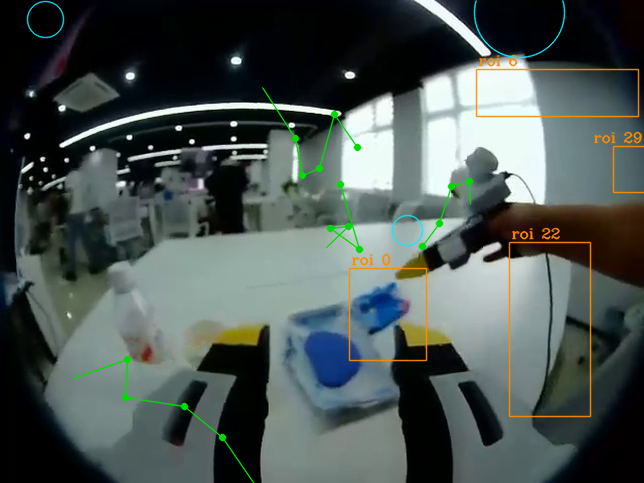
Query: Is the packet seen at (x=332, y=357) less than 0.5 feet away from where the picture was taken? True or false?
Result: false
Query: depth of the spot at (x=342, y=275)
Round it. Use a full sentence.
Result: Seen from the camera, the spot at (x=342, y=275) lies at a depth of 2 feet.
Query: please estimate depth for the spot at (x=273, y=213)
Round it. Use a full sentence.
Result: The estimated depth of the spot at (x=273, y=213) from the camera is 10 feet.
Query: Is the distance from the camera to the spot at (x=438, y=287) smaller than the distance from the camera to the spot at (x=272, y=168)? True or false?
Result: true
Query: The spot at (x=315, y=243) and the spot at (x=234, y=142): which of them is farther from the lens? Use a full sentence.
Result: Comparing how far the spot at (x=315, y=243) and the spot at (x=234, y=142) are from the camera, the farther is the spot at (x=234, y=142).
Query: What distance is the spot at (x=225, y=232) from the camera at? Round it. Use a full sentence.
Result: The distance from the camera to the spot at (x=225, y=232) is 8 feet.
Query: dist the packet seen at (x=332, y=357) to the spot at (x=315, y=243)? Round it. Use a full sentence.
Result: In the real scene, the packet seen at (x=332, y=357) and the spot at (x=315, y=243) are separated by 2 feet, point to point.
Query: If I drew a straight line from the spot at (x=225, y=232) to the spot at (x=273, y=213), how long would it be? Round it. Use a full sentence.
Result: Measured point to point, the spot at (x=225, y=232) and the spot at (x=273, y=213) are 3 feet apart.
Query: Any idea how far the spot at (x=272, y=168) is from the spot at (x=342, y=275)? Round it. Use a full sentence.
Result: Between the spot at (x=272, y=168) and the spot at (x=342, y=275), the distance is 18 feet.
